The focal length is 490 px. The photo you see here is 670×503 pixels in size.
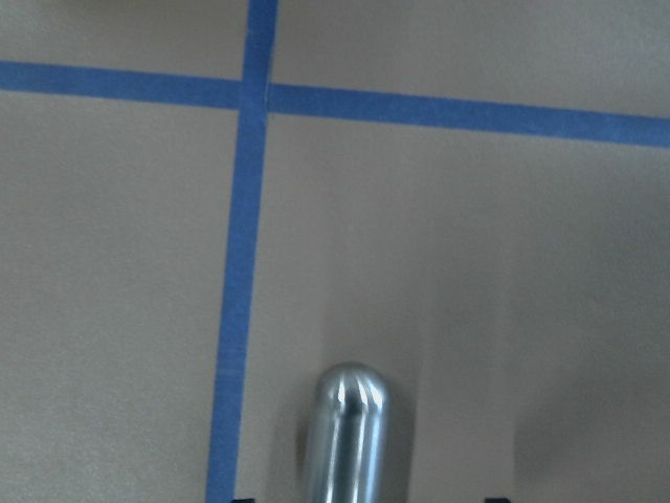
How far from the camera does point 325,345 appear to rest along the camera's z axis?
16.6cm

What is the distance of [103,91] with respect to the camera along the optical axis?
164 millimetres

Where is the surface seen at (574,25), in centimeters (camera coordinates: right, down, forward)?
(8.0, -7.6, 16.2)

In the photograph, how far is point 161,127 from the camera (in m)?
0.164

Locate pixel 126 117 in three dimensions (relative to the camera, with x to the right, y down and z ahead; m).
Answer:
(-0.071, -0.046, 0.164)

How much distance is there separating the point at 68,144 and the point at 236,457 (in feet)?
0.397

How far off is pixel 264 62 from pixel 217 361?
10.2 cm

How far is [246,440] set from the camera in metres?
0.167

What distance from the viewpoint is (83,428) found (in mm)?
168

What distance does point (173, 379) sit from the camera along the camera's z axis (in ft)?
0.547

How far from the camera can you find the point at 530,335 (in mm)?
165

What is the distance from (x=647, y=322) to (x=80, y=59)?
0.211 metres

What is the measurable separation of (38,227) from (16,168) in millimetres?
22

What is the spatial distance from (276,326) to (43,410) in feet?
0.282

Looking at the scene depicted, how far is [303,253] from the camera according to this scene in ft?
0.542

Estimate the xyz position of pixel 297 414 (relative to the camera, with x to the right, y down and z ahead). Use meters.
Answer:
(-0.013, 0.055, 0.167)

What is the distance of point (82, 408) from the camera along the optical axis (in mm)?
167

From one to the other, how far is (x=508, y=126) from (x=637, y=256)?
6.2 centimetres
